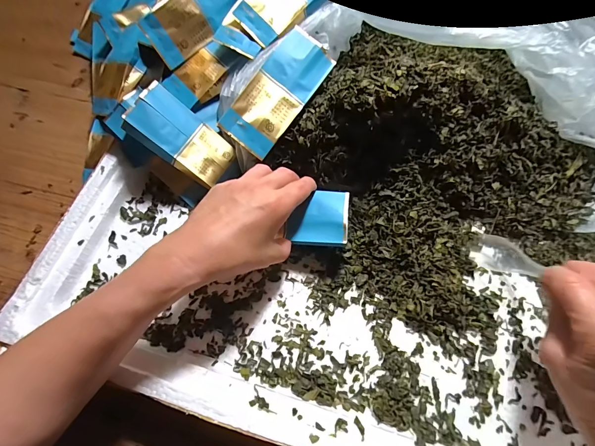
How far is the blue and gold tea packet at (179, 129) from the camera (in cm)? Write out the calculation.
Opposite edges: (138, 98), (231, 178)
Physical size: about 13.4 cm
Size in the image = sqrt((231 - 138)^2 + (178 - 98)^2) = 123 px
Focal length: about 320 px
Depth = focal length * physical size / size in the image = 320 * 13.4 / 123 = 34.9 cm
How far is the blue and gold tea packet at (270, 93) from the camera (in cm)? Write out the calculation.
Opposite edges: (312, 37), (233, 139)
Physical size: about 12.8 cm
Size in the image = sqrt((312 - 233)^2 + (139 - 37)^2) = 129 px
Depth = focal length * physical size / size in the image = 320 * 12.8 / 129 = 31.8 cm
